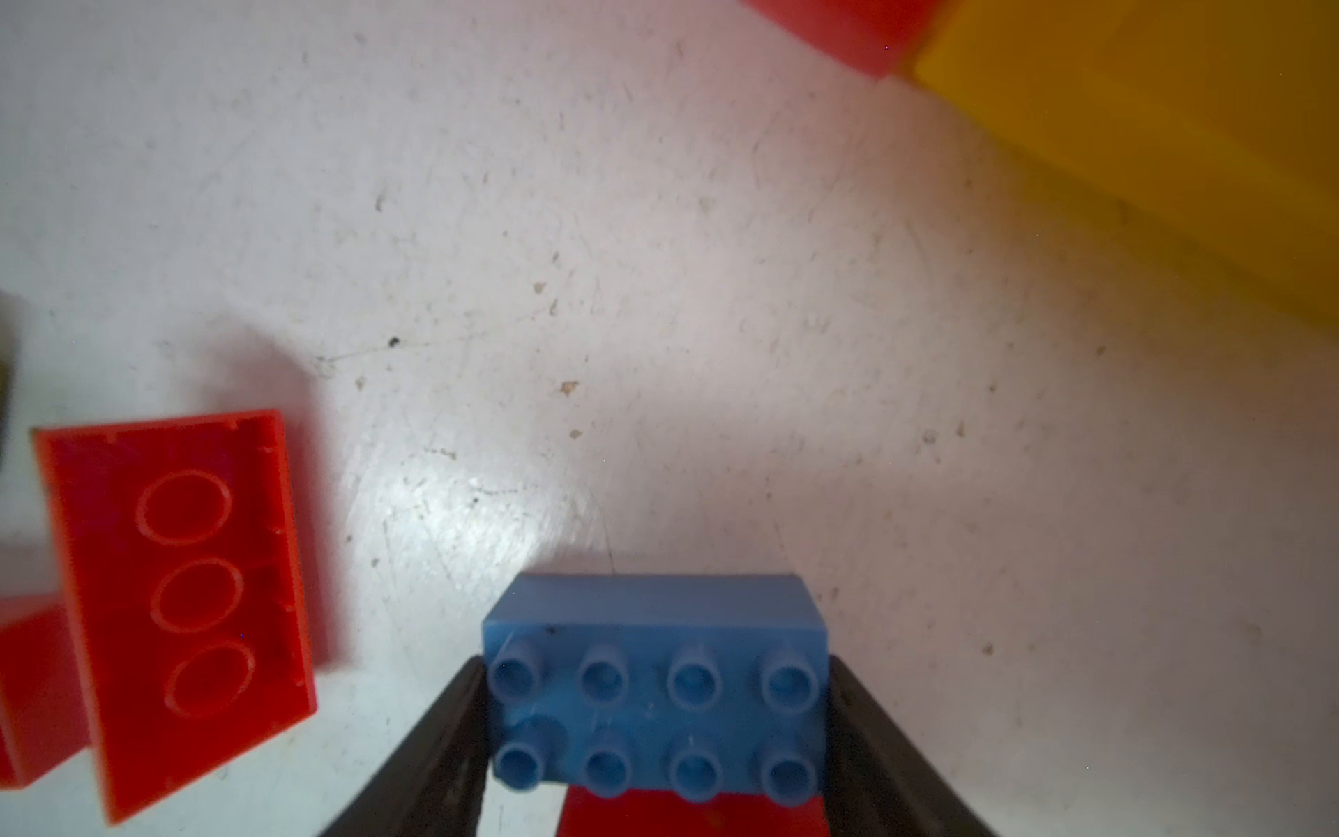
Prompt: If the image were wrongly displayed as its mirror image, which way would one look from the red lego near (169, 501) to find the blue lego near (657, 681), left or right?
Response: Left.

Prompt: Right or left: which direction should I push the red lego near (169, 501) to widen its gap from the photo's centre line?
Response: Left.

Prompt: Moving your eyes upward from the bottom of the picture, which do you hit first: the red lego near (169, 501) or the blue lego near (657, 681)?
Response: The blue lego.

